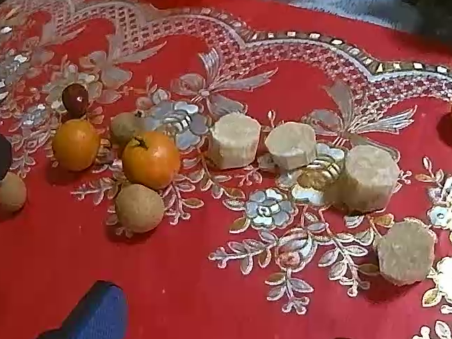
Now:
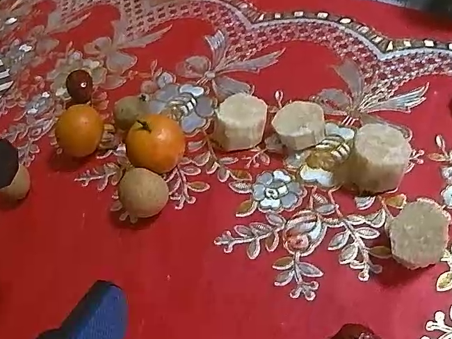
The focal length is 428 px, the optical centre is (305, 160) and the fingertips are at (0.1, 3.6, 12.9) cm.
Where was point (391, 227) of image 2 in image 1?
[379, 245]
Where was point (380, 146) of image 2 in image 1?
[369, 167]
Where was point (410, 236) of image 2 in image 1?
[398, 255]
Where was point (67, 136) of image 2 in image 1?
[63, 150]
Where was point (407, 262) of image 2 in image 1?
[394, 279]
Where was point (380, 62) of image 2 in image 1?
[369, 84]
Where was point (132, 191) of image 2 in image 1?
[128, 207]
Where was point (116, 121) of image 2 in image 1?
[112, 136]
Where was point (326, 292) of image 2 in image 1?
[317, 306]
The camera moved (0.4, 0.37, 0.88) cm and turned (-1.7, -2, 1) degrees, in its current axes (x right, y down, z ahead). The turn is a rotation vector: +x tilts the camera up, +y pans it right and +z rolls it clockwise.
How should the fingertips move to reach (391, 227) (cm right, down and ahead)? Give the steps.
Same point in image 1: (379, 245)
Lens distortion: small
Corrected for the turn = (379, 245) rotated by (1.7, 2, -1) degrees = (395, 231)
Shift in x = 395 - 391 = 4 px, too small to triangulate
Estimated depth ≈ 19.9 cm
Right of the camera = (x - centre x) * depth / focal length = (391 - 305) * 19.9 / 428 = 4.0 cm
Down from the camera = (y - centre y) * depth / focal length = (227 - 160) * 19.9 / 428 = 3.1 cm
Offset = (right, down, depth) - fingertips = (4.0, 3.1, 19.9) - (0.1, 3.6, 12.9) = (3.9, -0.5, 7.0) cm
If I closed now, would that point be between the fingertips? no
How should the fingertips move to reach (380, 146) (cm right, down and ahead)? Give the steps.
Same point in image 1: (369, 167)
Lens distortion: small
Corrected for the turn = (369, 167) rotated by (1.7, 2, -1) degrees = (384, 153)
Shift in y = 153 - 146 = 7 px, too small to triangulate
Estimated depth ≈ 22.4 cm
Right of the camera = (x - centre x) * depth / focal length = (380 - 305) * 22.4 / 428 = 3.9 cm
Down from the camera = (y - centre y) * depth / focal length = (146 - 160) * 22.4 / 428 = -0.7 cm
Offset = (right, down, depth) - fingertips = (3.9, -0.7, 22.4) - (0.1, 3.6, 12.9) = (3.8, -4.3, 9.5) cm
If I closed now, would that point be between the fingertips? no
